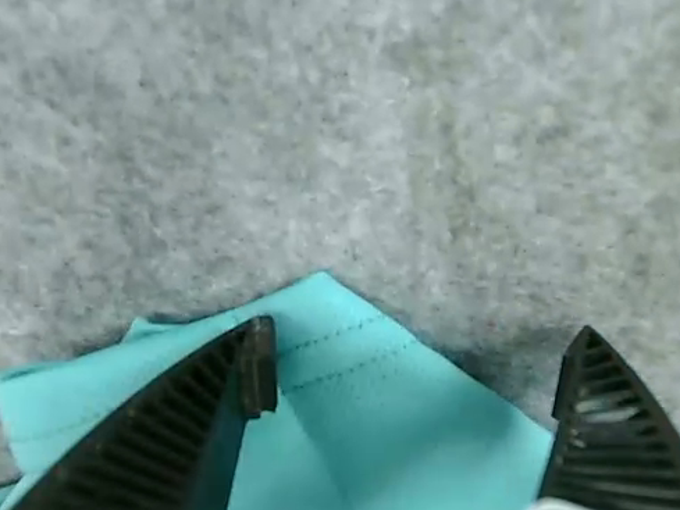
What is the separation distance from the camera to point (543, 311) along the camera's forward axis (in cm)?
12.6

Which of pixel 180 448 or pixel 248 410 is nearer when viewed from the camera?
pixel 180 448

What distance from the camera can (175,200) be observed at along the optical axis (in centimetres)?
11.7

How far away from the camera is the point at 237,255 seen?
0.12 m

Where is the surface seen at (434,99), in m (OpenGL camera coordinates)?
(0.016, 0.026, -0.105)

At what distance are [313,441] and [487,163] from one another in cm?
6.9

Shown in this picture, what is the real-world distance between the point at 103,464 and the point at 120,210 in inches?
1.97

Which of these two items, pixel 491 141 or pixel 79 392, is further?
pixel 79 392

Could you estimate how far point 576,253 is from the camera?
0.12 m

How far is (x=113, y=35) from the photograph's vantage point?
0.10 meters

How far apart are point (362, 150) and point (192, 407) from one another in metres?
0.05

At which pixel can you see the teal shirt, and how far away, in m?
(345, 366), 0.129 m

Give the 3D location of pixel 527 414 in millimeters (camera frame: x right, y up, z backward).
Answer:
(39, -33, -136)

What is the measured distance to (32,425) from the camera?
135mm

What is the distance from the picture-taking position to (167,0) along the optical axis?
0.10 meters

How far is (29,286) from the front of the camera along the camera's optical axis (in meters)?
0.13

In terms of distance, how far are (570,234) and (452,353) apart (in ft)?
0.11

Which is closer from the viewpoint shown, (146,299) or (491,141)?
(491,141)
